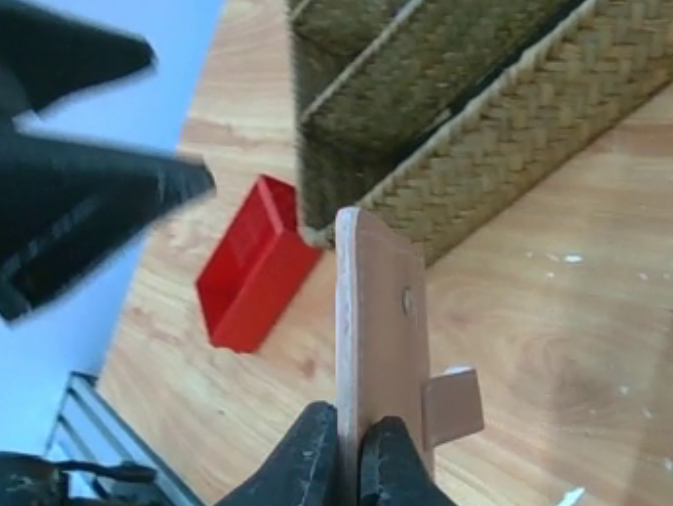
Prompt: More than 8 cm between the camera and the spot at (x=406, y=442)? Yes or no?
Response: Yes

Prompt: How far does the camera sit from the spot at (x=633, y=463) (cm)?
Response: 29.7

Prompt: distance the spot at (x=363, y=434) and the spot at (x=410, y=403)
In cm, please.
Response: 2.5

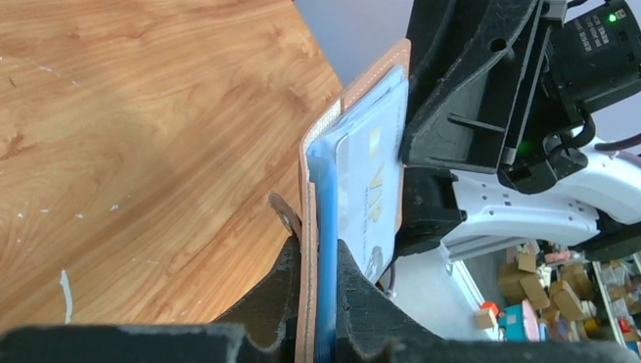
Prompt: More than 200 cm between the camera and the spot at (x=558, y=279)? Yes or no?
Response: Yes

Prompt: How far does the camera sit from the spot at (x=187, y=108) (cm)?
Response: 40.3

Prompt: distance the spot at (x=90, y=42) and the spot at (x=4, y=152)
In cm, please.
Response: 12.4

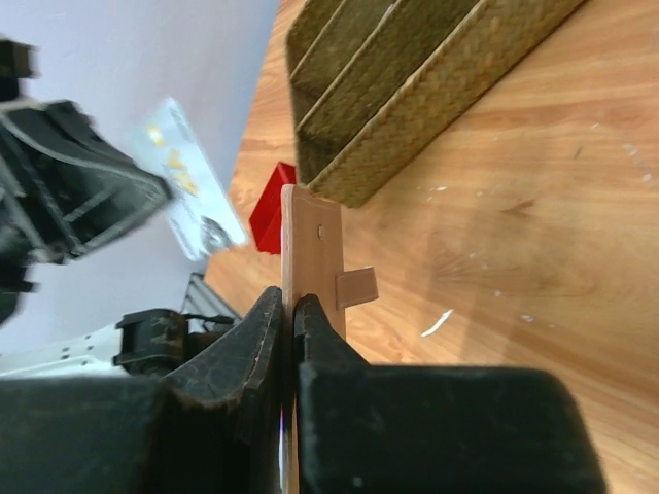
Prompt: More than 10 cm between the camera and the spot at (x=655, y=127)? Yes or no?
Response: Yes

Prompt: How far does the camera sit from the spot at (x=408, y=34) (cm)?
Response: 37.4

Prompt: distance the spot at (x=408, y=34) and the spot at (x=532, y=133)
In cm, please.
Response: 14.7

